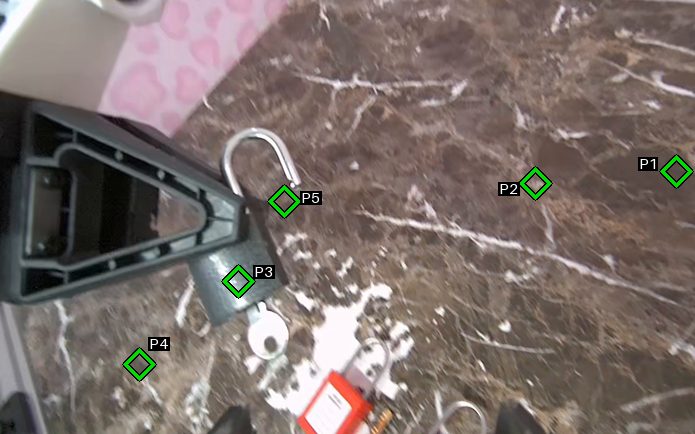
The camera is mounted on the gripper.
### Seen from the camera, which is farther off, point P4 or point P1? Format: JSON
{"result": "point P4"}

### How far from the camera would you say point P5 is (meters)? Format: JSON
{"result_m": 0.486}

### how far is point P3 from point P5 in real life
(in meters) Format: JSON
{"result_m": 0.340}

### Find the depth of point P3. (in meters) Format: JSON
{"result_m": 0.150}

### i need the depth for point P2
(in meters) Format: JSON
{"result_m": 0.352}

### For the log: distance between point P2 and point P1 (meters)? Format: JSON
{"result_m": 0.102}

